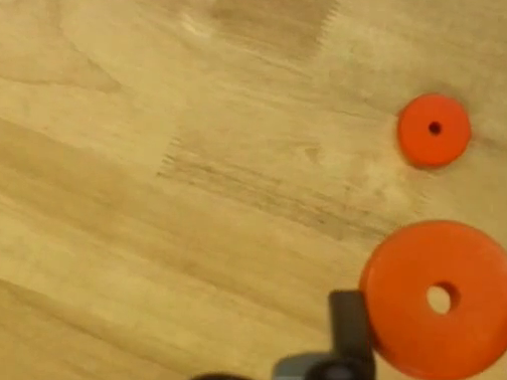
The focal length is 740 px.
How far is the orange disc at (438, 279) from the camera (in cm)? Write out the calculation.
Physical size ≈ 3.5 cm
Opposite edges: (423, 223), (464, 378)
Apparent size = sqrt((464 - 423)^2 + (378 - 223)^2) = 160 px
Depth = focal length * physical size / apparent size = 740 * 3.5 / 160 = 16.2 cm
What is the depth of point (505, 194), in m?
0.391
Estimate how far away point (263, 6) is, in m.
0.377
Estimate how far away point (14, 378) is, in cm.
37.8
